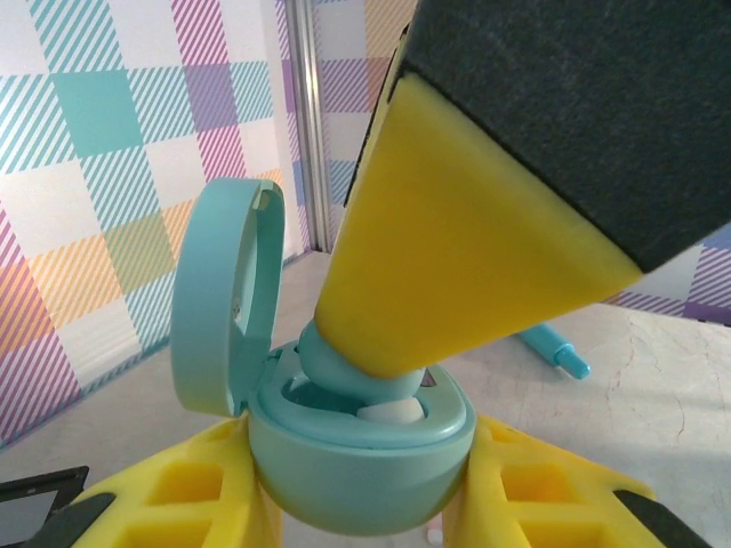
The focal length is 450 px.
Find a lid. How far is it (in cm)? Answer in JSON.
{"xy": [230, 265], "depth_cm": 6.0}
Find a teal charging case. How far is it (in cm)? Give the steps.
Position in the image: (356, 476)
Endpoints: (183, 244), (431, 516)
Apparent size = √((431 − 183)² + (516 − 244)²) = 368 px
Real size ≈ 5.4 cm
Depth = focal length × real size / apparent size = 450 × 5.4 / 368 = 6.6 cm
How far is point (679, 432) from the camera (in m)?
0.425
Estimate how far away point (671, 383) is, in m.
0.487
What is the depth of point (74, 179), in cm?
50.2
